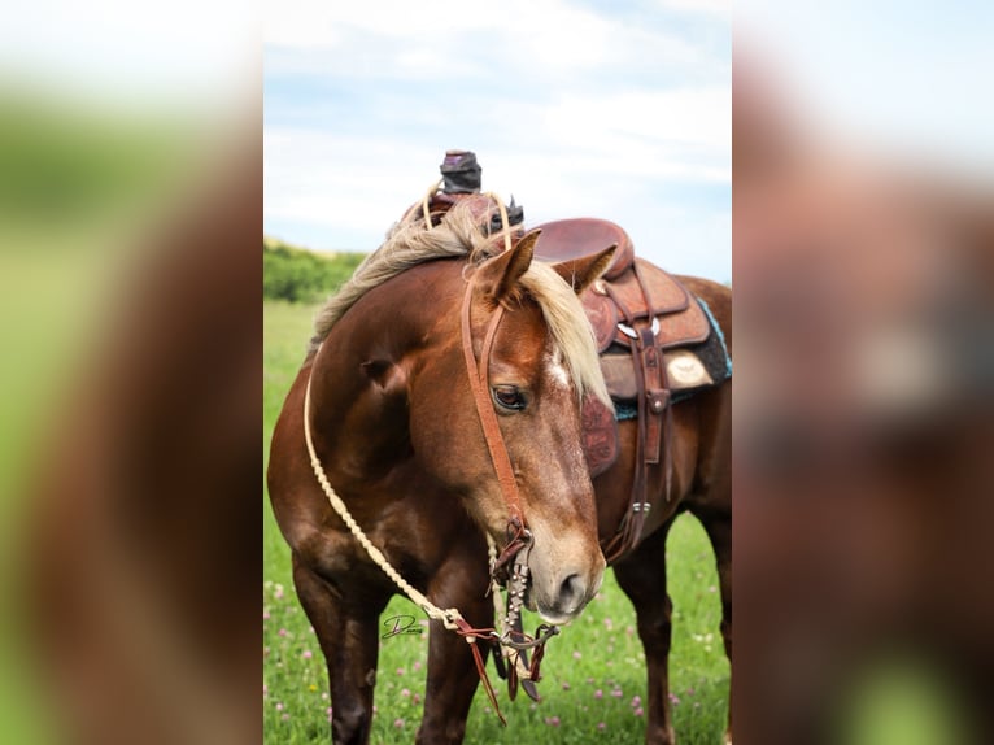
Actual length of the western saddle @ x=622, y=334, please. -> 0.82 meters.
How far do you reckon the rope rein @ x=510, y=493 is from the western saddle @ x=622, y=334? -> 0.78 meters.
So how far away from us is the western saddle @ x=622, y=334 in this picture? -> 2.99 meters.
